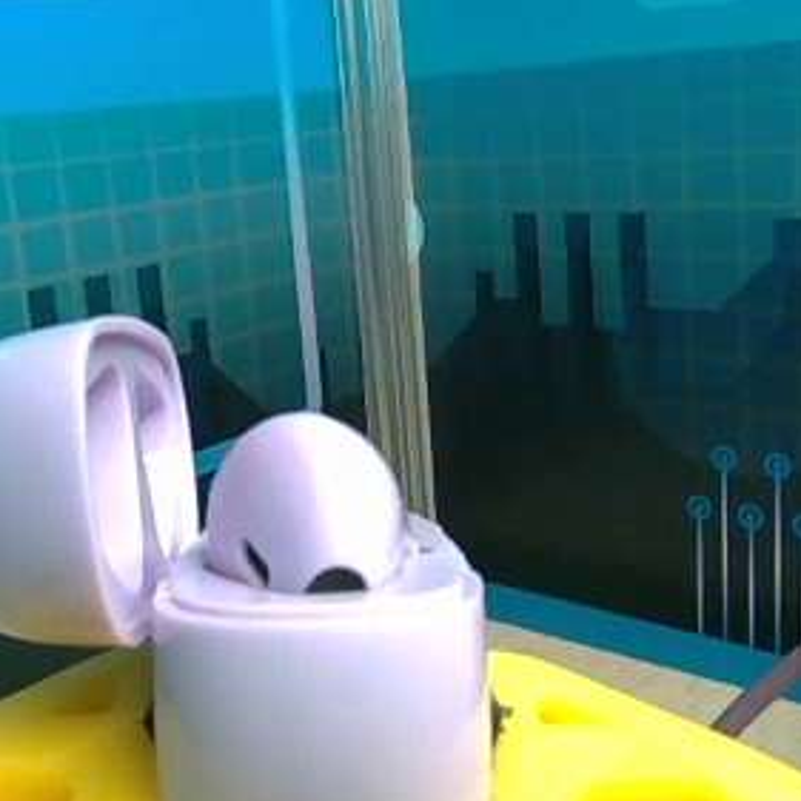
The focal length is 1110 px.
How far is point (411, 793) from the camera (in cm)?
6.0
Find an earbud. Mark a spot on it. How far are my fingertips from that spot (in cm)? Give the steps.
Where the fingertips would meet: pixel (331, 719), depth ≈ 9.3 cm
Earbud: pixel (306, 511), depth ≈ 6.9 cm
Forward = object depth - fingertip depth = 6.9 - 9.3 = -2.4 cm
Right of the fingertips ≈ -0.2 cm
Down from the fingertips ≈ -2.2 cm
Total distance = sqrt(forward^2 + right^2 + down^2) = sqrt((-2.4)^2 + (-0.2)^2 + (-2.2)^2) = 3.3 cm
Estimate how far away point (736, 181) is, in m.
0.721
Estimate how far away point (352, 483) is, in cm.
7.1
